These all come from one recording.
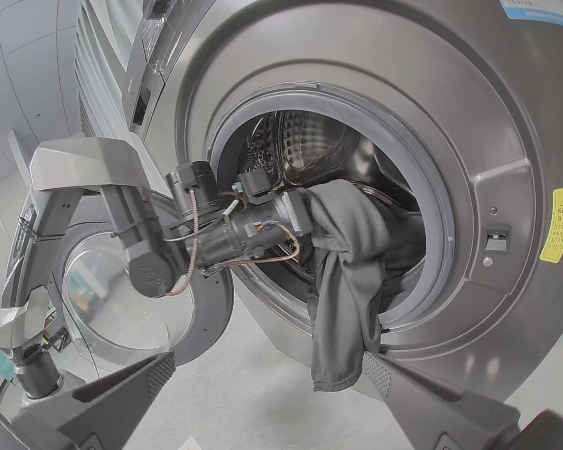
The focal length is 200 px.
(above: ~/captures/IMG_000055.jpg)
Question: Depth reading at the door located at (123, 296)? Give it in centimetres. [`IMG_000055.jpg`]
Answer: I'd say 32.3 cm.

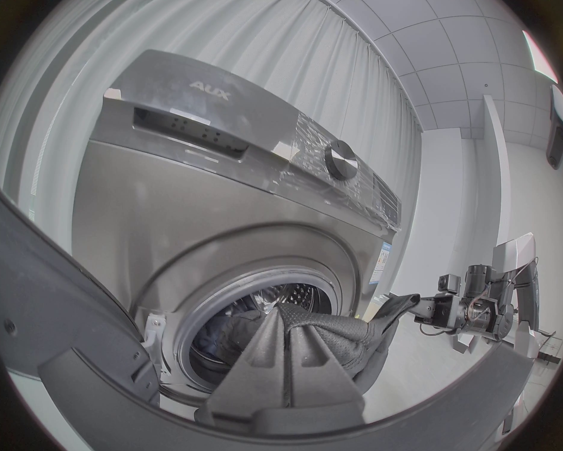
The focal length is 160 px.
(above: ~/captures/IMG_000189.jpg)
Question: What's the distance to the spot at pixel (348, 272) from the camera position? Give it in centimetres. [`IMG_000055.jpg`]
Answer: About 22.6 cm.

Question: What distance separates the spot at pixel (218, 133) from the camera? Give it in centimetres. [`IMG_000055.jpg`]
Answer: It's roughly 22.3 cm from the lens.

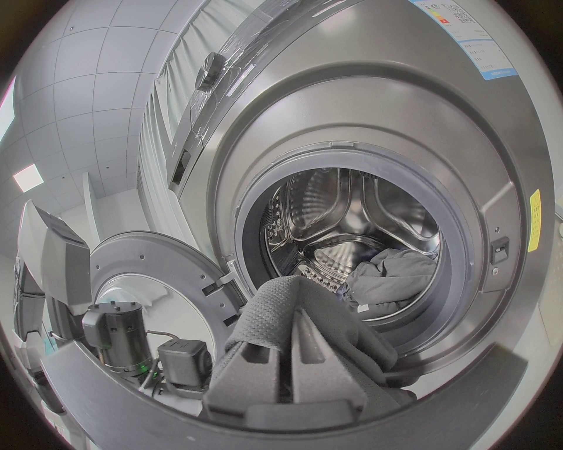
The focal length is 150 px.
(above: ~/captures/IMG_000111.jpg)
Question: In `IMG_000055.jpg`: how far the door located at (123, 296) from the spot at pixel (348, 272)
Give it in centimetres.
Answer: Around 42.3 cm.

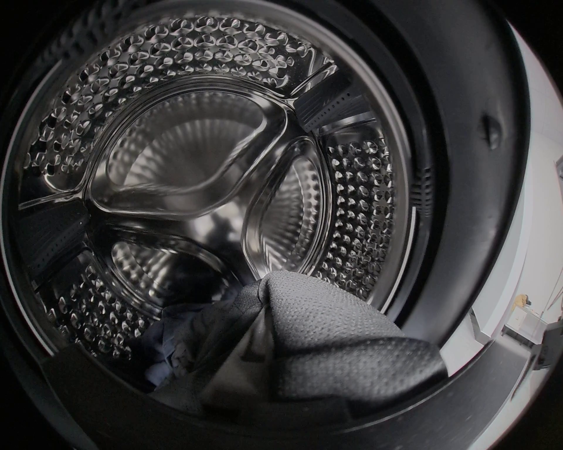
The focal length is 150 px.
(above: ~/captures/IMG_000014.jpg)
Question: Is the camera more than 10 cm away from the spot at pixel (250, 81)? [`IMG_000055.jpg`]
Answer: yes

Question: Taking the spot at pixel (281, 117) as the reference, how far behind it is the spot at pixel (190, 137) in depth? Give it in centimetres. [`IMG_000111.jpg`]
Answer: Roughly 7.6 cm.

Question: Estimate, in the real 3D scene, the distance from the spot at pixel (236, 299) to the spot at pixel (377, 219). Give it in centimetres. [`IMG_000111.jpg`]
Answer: Straight line: 38.2 cm.

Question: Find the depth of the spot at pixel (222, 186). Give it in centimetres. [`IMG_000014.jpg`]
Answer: I'd estimate 22.2 cm.

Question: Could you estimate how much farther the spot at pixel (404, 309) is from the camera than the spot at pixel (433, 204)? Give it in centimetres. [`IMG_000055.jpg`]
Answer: I'd say 6.6 cm.

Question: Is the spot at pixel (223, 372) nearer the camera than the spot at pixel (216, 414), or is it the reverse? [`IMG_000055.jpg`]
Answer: It looks like the spot at pixel (216, 414) is nearer.

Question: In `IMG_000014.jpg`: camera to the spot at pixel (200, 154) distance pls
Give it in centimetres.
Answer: Its depth is about 20.4 cm.

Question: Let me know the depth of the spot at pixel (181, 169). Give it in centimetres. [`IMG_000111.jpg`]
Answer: About 27.2 cm.

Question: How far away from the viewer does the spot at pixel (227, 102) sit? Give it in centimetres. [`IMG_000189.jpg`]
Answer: Somewhere near 12.6 cm.

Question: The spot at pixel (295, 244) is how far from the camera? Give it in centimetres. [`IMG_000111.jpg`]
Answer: About 51.7 cm from the camera.

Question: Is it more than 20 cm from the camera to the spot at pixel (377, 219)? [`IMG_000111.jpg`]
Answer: yes

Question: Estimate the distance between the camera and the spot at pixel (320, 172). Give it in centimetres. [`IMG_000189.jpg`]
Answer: Somewhere near 18.8 cm.

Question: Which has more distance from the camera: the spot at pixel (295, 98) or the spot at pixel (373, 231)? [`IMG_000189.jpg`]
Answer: The spot at pixel (295, 98), it's more distant.

